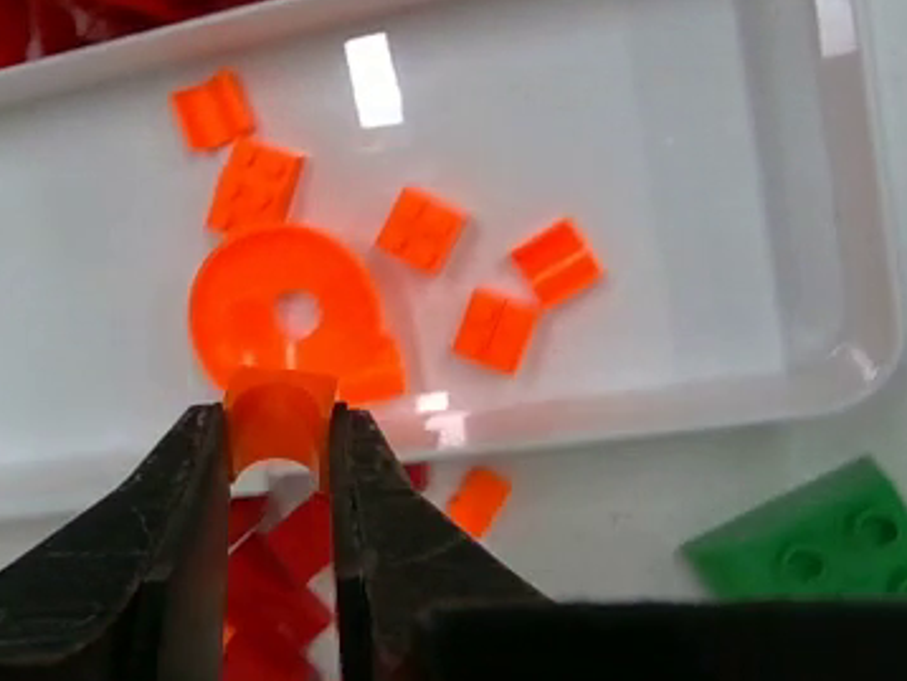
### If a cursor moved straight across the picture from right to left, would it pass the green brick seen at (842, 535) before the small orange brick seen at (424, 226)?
Yes.

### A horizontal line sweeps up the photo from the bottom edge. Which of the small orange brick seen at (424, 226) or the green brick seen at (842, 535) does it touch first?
The green brick.

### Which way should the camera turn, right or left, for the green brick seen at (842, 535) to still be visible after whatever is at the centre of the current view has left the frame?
Right.

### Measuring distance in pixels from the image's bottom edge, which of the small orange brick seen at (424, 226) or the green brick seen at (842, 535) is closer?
The green brick.

